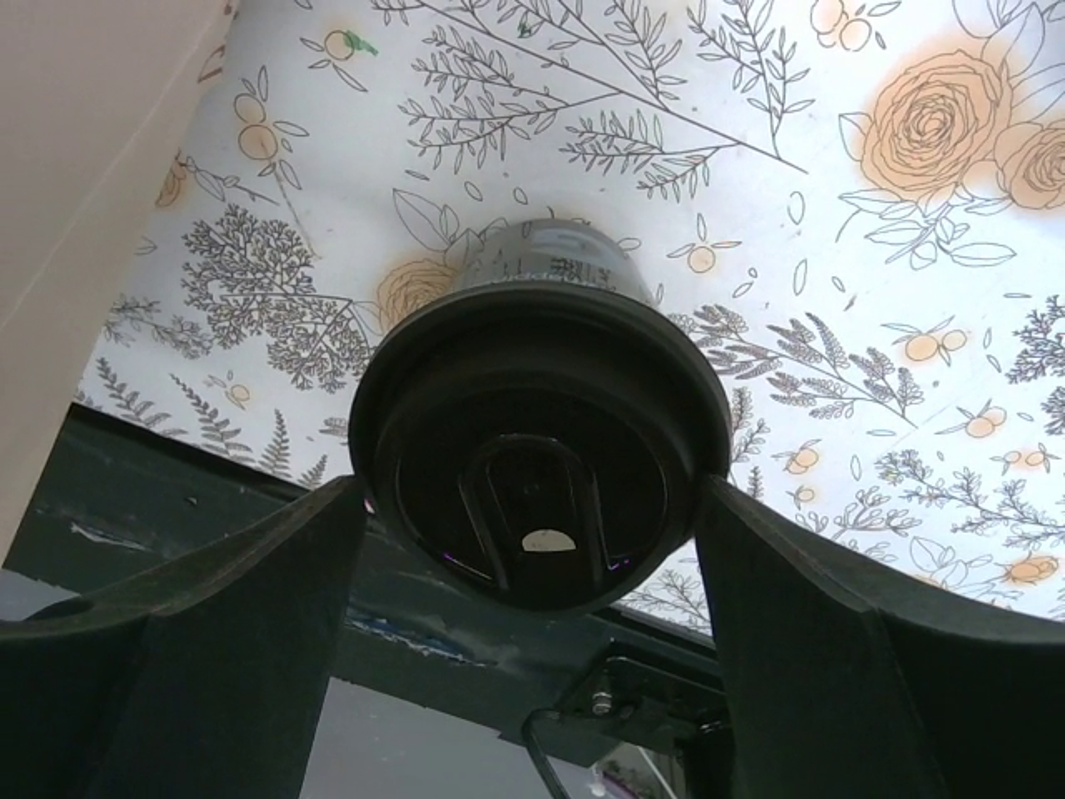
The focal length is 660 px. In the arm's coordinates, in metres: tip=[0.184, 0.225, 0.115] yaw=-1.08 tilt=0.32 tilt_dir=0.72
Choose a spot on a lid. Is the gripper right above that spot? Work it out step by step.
Lid: at (538, 425)
Going straight down, the gripper lands at: (527, 490)
Offset right in the picture ≈ 0.003 m
Offset up in the picture ≈ 0.021 m
Picture right, in the arm's axes = (cos(yaw), sin(yaw)) = (cos(-1.08), sin(-1.08)) = (0.471, -0.882)
Picture up, in the arm's axes = (-sin(yaw), cos(yaw)) = (0.882, 0.471)
Move = offset right × picture right + offset up × picture up = 0.003 × (0.471, -0.882) + 0.021 × (0.882, 0.471) = (0.020, 0.007) m
Goal = tip + move = (0.184, 0.225) + (0.020, 0.007) = (0.204, 0.232) m
Distance to move = √(0.020² + 0.007²) = 0.021 m
Lined up (within 0.02 m)? 0.021 ≥ 0.02, so no
